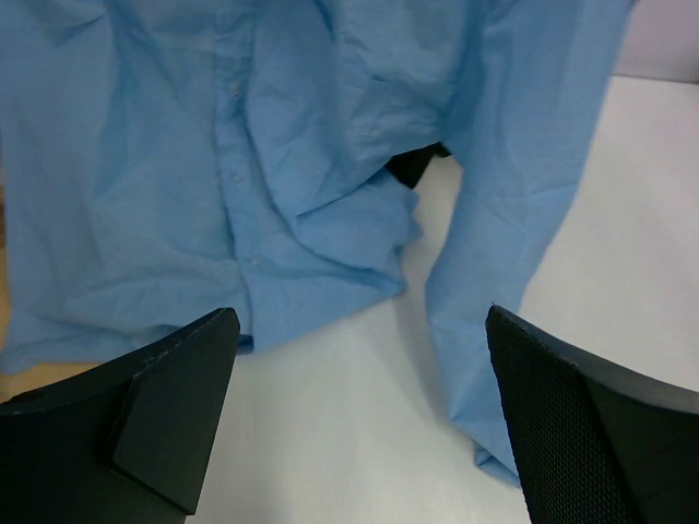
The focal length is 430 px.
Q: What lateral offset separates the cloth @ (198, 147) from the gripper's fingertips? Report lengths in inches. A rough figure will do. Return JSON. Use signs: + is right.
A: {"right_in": -6}
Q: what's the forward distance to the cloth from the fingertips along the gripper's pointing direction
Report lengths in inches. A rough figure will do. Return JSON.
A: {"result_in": 9}
